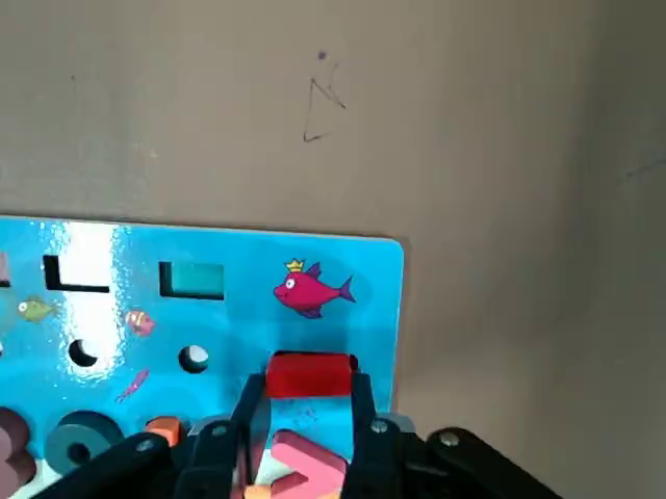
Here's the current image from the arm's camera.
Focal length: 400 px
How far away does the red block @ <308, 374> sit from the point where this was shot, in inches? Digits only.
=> 6
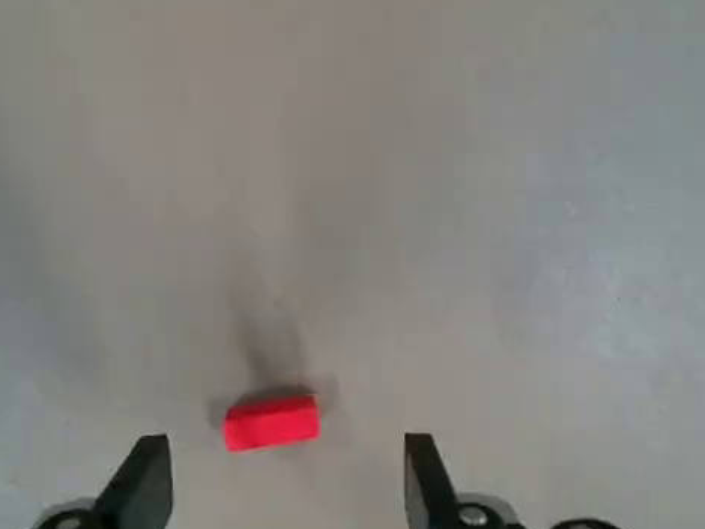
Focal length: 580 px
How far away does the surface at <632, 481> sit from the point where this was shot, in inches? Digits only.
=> 9
